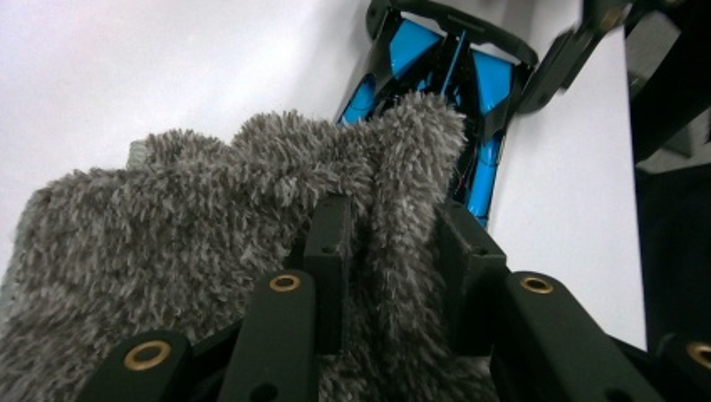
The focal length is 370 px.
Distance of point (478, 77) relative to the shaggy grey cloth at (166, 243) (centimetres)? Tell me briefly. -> The real-world distance between the shaggy grey cloth at (166, 243) and point (478, 77) is approximately 13 centimetres.
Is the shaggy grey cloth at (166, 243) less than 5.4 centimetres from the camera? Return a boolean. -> False
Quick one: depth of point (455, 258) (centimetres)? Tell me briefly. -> Relative to the camera, point (455, 258) sits at a depth of 8 centimetres.
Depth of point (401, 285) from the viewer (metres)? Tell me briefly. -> Point (401, 285) appears at a camera distance of 0.08 metres.
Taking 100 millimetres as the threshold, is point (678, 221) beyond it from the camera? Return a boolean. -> True
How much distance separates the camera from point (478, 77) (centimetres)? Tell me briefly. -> Point (478, 77) lies at roughly 15 centimetres from the camera.
